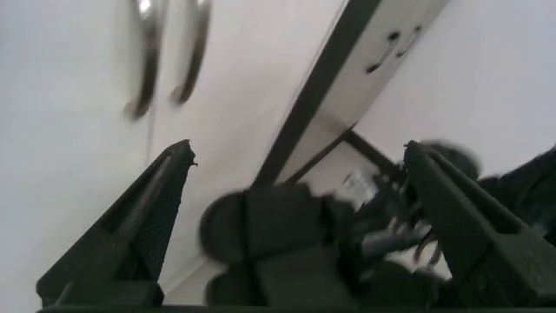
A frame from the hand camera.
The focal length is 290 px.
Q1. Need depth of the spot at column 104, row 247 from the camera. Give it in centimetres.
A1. That's 7.3 centimetres.

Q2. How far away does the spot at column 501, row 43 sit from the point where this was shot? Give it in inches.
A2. It's about 35.2 inches away.

